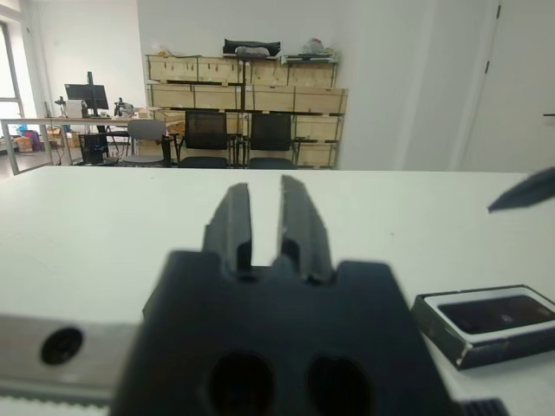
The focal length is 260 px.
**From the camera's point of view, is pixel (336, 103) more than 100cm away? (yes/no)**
Yes

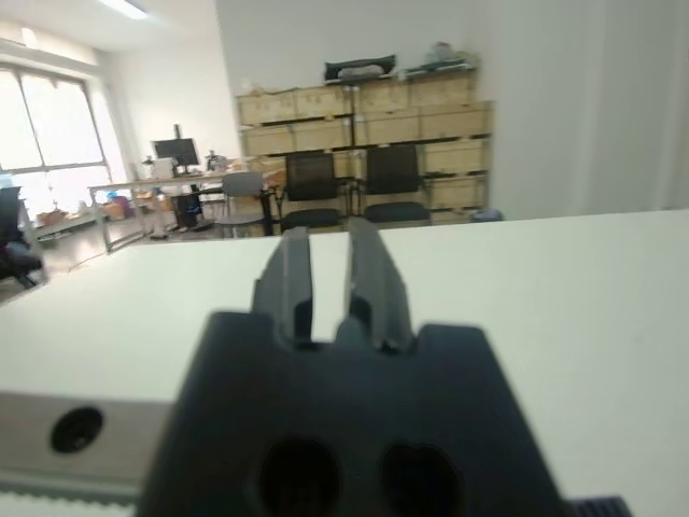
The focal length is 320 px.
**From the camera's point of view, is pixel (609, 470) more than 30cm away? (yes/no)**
No

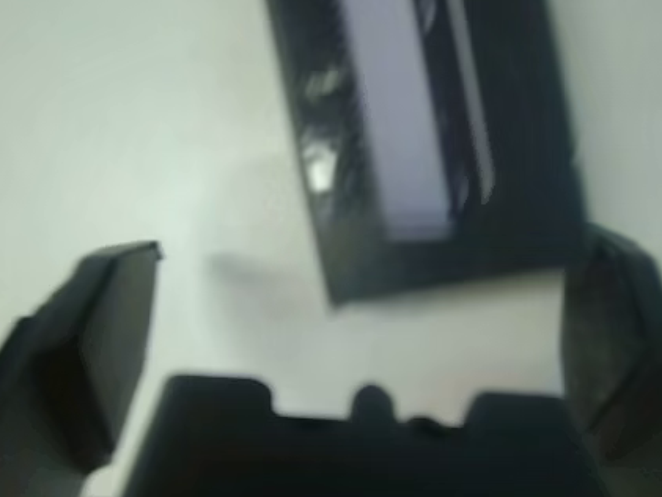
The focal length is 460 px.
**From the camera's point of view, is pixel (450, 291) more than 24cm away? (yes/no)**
No

